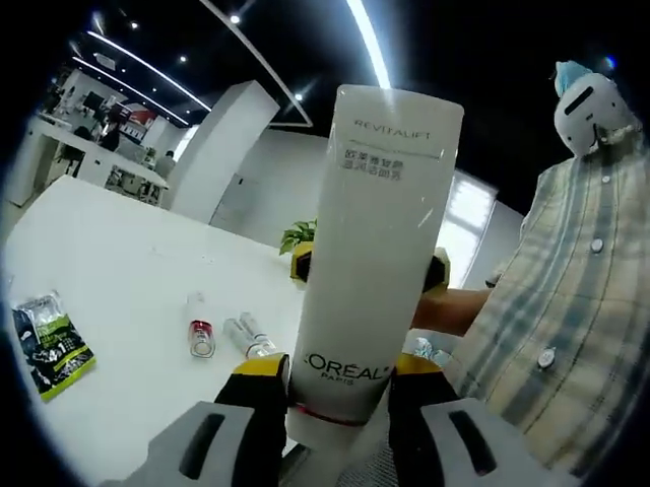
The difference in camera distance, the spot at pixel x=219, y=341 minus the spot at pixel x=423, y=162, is 25 cm.
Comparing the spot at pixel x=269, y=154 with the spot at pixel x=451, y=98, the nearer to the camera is the spot at pixel x=451, y=98.
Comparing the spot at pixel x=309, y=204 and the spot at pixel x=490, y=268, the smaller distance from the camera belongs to the spot at pixel x=490, y=268.
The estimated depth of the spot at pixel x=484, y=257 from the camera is 216 cm.
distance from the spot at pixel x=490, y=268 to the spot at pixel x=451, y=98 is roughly 199 cm
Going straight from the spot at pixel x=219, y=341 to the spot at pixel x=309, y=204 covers 275 cm.
